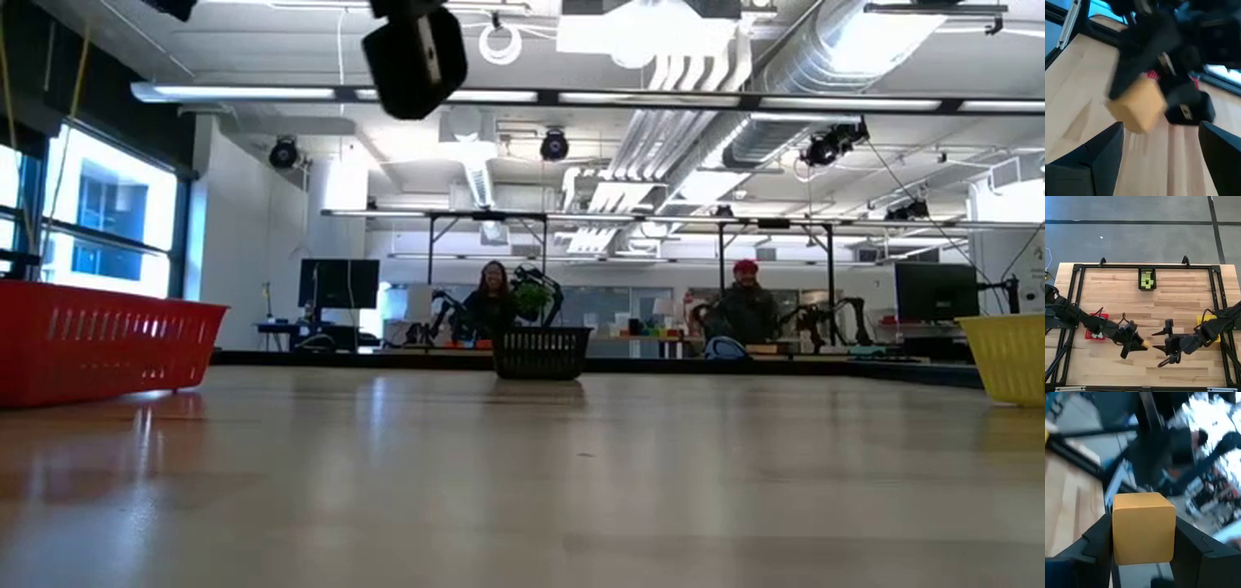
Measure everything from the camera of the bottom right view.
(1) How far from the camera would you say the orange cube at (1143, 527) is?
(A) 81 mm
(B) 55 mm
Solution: A
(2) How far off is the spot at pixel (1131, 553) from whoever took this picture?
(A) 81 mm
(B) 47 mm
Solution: A
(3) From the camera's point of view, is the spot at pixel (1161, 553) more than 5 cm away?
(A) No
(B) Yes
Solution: B
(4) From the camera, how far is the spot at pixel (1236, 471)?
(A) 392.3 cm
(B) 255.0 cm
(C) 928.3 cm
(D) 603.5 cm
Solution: A
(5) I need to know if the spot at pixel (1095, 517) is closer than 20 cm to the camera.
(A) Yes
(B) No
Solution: B
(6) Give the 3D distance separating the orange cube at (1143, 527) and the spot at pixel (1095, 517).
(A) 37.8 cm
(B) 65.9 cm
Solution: A
